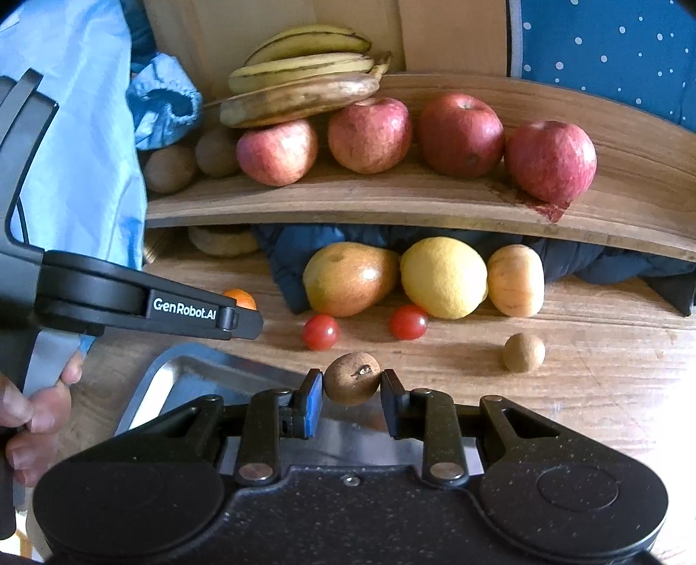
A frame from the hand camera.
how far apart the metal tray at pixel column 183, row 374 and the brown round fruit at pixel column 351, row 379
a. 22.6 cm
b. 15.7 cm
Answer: b.
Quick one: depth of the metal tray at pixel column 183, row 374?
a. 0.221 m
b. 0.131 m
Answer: a.
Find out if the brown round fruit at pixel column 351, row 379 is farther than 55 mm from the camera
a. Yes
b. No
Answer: a.
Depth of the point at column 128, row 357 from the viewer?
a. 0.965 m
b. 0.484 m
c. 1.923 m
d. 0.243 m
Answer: d.
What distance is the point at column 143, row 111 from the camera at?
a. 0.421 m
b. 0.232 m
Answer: b.
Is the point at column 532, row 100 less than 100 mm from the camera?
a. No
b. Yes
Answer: a.
